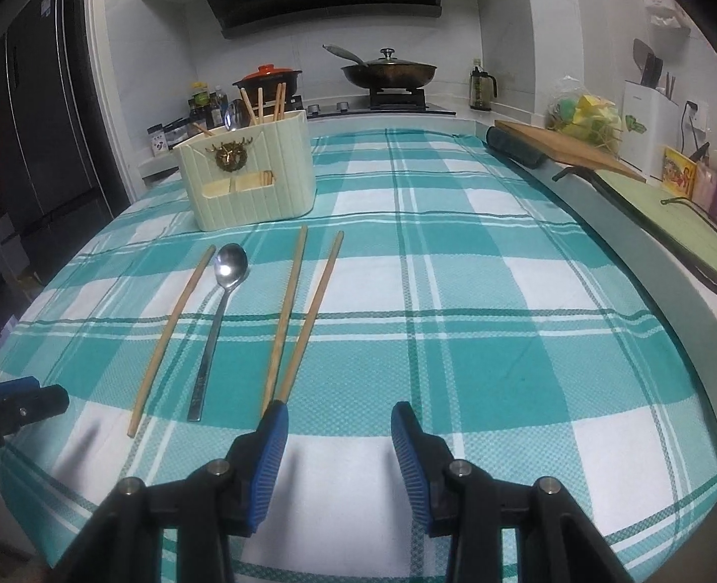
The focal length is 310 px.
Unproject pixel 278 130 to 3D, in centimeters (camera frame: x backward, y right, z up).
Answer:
(-29.8, -8.3, 17.8)

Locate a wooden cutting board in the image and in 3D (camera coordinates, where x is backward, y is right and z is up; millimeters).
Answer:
(570, 149), at (-390, 357, 249)

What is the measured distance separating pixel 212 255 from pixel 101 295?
15.9cm

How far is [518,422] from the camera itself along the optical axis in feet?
0.481

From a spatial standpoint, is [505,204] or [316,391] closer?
[316,391]

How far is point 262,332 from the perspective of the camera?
0.217 meters

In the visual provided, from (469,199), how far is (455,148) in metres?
0.316

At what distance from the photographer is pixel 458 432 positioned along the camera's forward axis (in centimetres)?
14.7

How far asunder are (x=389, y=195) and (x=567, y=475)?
0.371 metres

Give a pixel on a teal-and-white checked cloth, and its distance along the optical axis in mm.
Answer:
[470, 305], 225 mm

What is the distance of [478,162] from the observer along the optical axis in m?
0.540

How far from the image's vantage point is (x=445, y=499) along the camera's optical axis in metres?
0.065

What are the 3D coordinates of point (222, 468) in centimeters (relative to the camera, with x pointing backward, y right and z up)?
(-6.9, -3.7, -4.8)

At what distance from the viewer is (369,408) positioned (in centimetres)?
16.4

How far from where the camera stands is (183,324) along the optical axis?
22.7cm

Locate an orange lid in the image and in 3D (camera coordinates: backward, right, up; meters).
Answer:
(266, 71), at (-0.834, -0.293, 0.767)

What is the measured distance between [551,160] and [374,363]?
0.425 m

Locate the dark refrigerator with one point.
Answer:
[37,129]

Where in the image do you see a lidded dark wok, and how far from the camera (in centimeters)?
[389,71], 77.1 centimeters

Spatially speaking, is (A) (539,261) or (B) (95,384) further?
(A) (539,261)

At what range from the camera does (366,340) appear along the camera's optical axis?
20.5cm

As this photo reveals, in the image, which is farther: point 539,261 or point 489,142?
point 489,142
